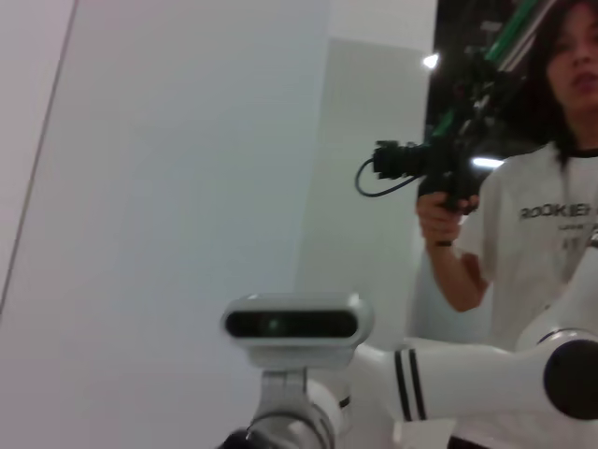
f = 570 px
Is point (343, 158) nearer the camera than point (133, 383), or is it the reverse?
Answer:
Should be point (133, 383).
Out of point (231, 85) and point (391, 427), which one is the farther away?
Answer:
That's point (391, 427).
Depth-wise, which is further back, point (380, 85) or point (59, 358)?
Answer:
Point (380, 85), I'd say.
